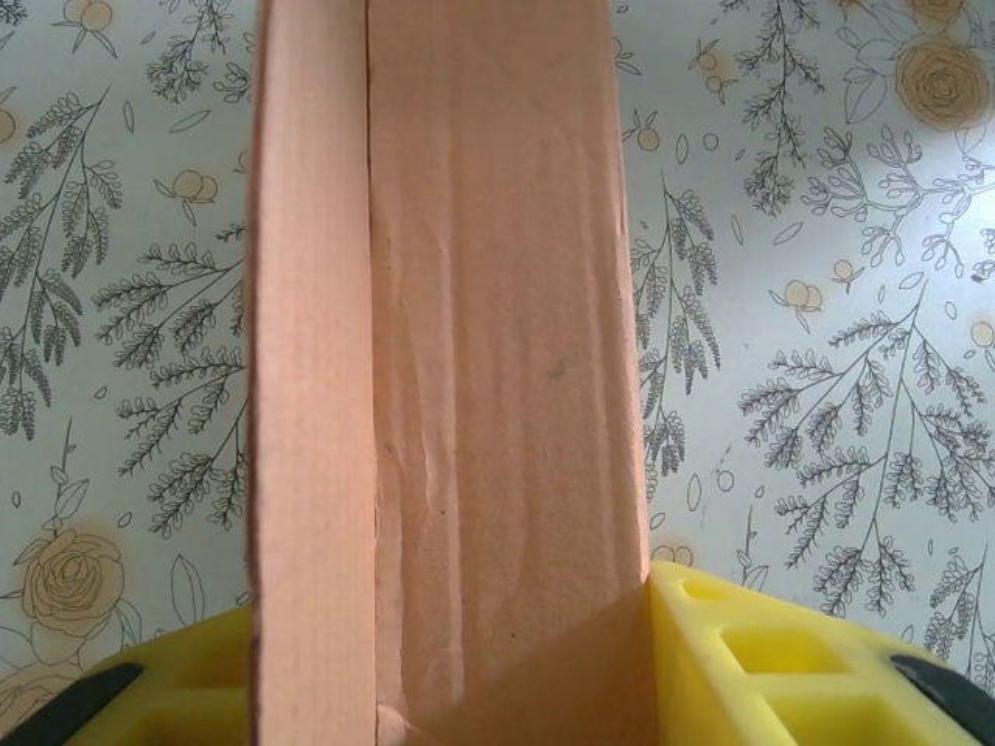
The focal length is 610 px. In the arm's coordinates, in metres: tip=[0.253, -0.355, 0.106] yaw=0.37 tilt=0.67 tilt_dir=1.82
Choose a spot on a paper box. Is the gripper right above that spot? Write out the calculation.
Paper box: at (484, 390)
Spot straight below the gripper: (514, 595)
Offset right in the image ≈ -0.006 m
Offset up in the image ≈ 0.029 m
Image right, in the arm's axes = (cos(yaw), sin(yaw)) = (cos(0.37), sin(0.37)) = (0.932, 0.362)
Image up, in the arm's axes = (-sin(yaw), cos(yaw)) = (-0.362, 0.932)
Move = offset right × image right + offset up × image up = -0.006 × (0.932, 0.362) + 0.029 × (-0.362, 0.932) = (-0.016, 0.025) m
Target = tip + move = (0.253, -0.355) + (-0.016, 0.025) = (0.237, -0.330) m
Distance to move = √((-0.016)² + 0.025²) = 0.030 m
Lined up (within 0.02 m)? 0.030 ≥ 0.02, so no
